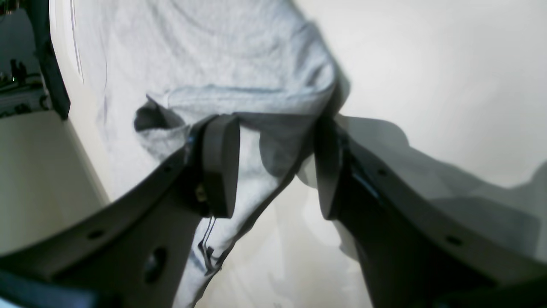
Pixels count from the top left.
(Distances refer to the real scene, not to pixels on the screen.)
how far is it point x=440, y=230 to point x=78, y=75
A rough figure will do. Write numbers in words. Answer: fifty-seven centimetres
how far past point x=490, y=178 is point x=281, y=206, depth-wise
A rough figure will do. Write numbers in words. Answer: seven centimetres
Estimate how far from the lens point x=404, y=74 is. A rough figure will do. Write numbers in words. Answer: nine centimetres
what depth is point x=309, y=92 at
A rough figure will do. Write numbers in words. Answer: ten centimetres
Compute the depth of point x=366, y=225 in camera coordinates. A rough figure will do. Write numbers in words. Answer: seven centimetres
